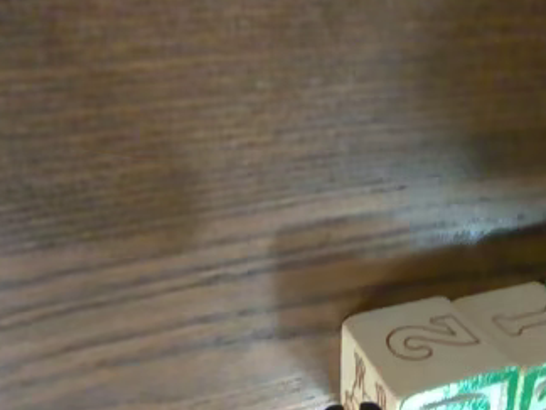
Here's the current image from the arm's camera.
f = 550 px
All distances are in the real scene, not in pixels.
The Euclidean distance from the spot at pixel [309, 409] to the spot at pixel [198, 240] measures 2.2 in.
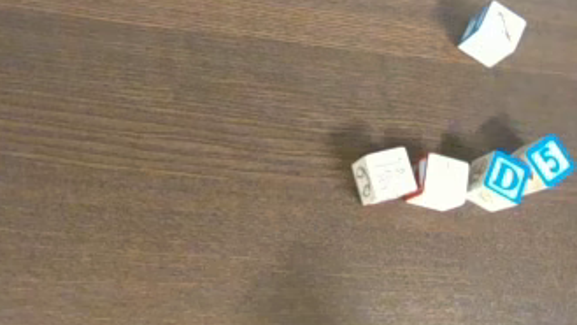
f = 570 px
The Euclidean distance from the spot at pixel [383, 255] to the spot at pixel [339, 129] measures 3.8 in.
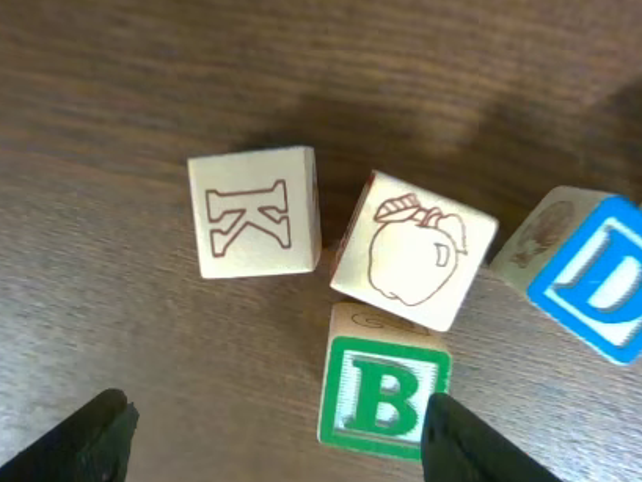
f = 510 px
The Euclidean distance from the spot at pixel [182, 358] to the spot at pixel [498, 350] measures 3.9 in.
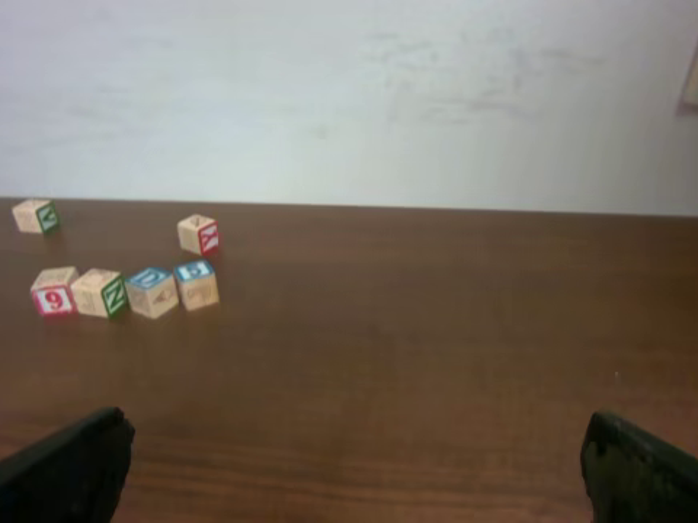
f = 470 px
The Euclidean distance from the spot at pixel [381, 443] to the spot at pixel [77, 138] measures 22.1 in.
